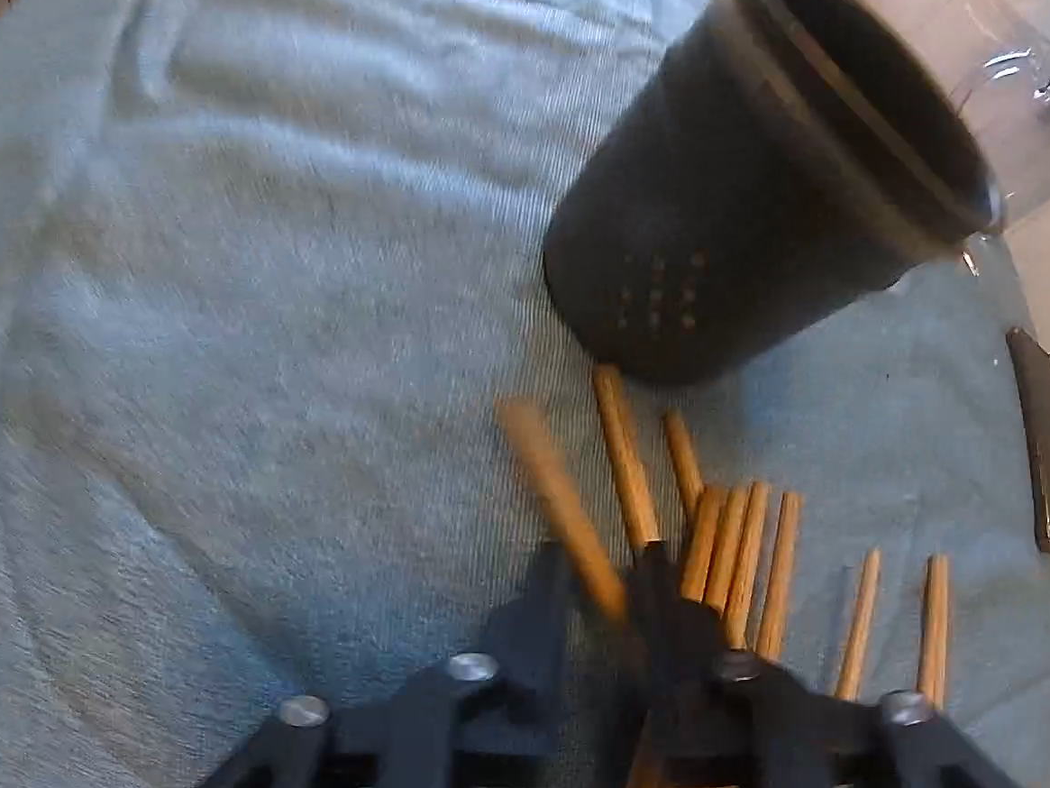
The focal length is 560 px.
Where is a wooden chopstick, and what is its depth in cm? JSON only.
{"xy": [520, 419], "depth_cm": 13.9}
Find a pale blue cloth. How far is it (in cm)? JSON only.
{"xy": [214, 301], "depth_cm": 11.0}
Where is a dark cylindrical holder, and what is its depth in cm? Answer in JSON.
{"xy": [790, 159], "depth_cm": 8.3}
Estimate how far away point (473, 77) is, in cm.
16.9
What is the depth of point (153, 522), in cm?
9.0
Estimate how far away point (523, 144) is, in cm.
16.8
